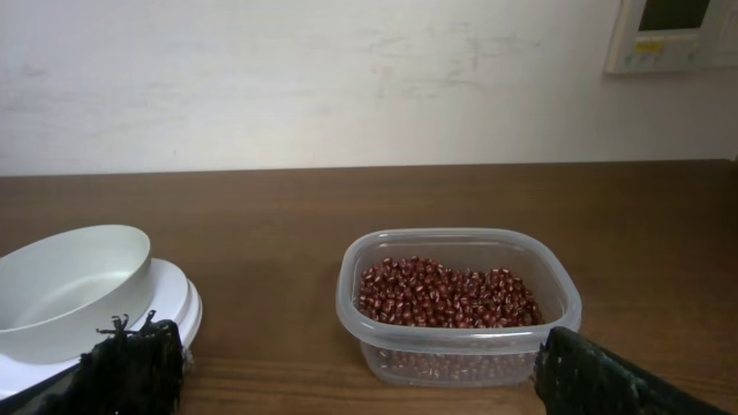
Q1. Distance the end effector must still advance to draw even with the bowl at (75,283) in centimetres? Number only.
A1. 19.0

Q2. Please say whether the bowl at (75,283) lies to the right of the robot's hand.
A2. No.

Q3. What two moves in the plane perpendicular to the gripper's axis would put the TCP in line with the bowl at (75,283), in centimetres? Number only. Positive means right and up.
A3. -25.1, -12.1

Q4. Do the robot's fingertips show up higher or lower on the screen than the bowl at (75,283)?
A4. Lower.

